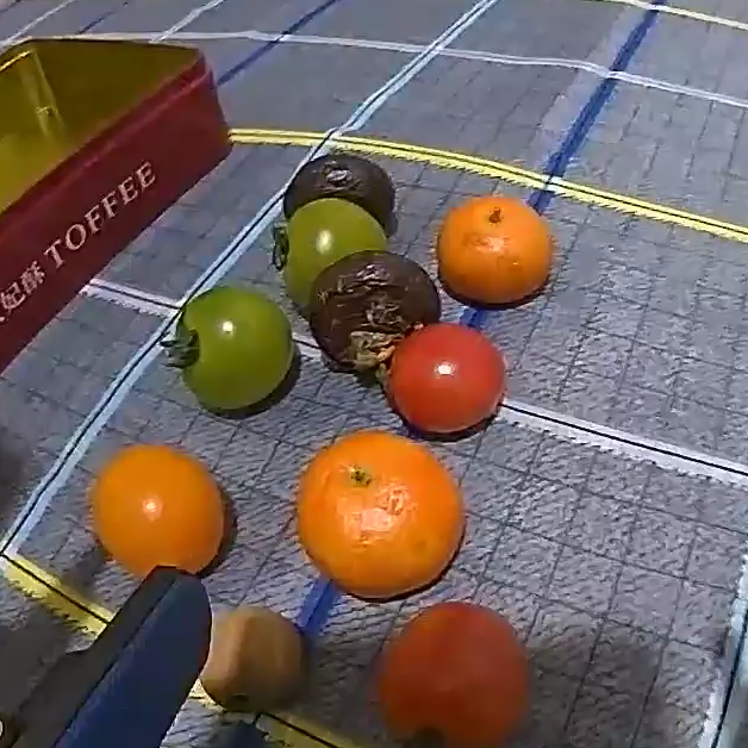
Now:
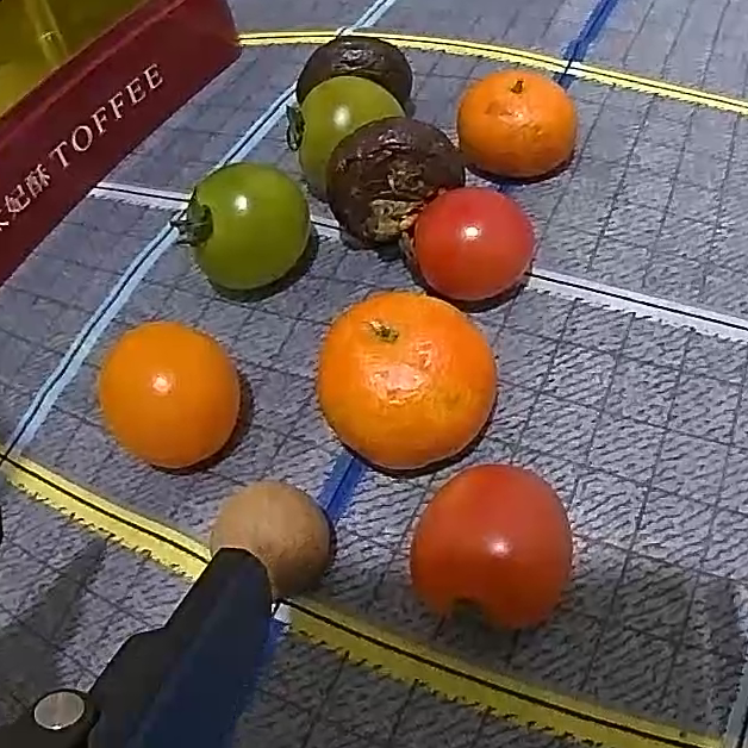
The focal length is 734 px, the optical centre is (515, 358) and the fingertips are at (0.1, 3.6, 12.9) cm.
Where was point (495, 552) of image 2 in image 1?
[458, 680]
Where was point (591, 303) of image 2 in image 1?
[558, 435]
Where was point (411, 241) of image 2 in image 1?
[388, 372]
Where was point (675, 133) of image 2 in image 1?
[650, 256]
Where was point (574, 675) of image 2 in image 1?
out of view
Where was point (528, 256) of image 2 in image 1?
[499, 389]
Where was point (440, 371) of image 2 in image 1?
[409, 514]
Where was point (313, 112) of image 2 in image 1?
[298, 234]
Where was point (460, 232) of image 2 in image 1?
[434, 369]
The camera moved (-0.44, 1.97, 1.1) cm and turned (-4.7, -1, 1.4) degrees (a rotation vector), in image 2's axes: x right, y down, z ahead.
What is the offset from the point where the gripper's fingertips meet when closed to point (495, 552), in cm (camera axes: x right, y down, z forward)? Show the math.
Match in image 1: (458, 680)
Lens distortion: too large to triangulate
Depth ≈ 13.0 cm
Right of the camera = (x − centre x) × depth ÷ focal length = (495 − 515) × 13.0 ÷ 734 = -0.4 cm
Down from the camera = (y − centre y) × depth ÷ focal length = (552 − 358) × 13.0 ÷ 734 = 3.4 cm
From the fingertips = (right, down, depth) − fingertips = (-0.4, 3.4, 13.0) − (0.1, 3.6, 12.9) = (-0.5, -0.2, 0.1) cm
Between the fingers? yes
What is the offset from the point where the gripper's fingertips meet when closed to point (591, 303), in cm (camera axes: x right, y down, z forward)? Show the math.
Match in image 1: (558, 435)
Lens distortion: small
Corrected for the turn = (558, 435) rotated by (4.7, 1, -1.4) degrees = (572, 373)
Parallax in y = 373 − 303 = 70 px
Pixels from centre = 373 − 358 = 15 px
Depth = (focal length × move down − pixels from centre × move ahead) ÷ parallax = (734 × 1.97 − 15 × 1.1) ÷ 70 = (1445.98 − 16.5) ÷ 70 = 1429.48 ÷ 70 = 20.4 cm
Right of the camera = (x − centre x) × depth ÷ focal length = (591 − 515) × 20.4 ÷ 734 = 2.1 cm
Down from the camera = (y − centre y) × depth ÷ focal length = (303 − 358) × 20.4 ÷ 734 = -1.5 cm
From the fingertips = (right, down, depth) − fingertips = (2.1, -1.5, 20.4) − (0.1, 3.6, 12.9) = (2.0, -5.1, 7.5) cm
Between the fingers? no
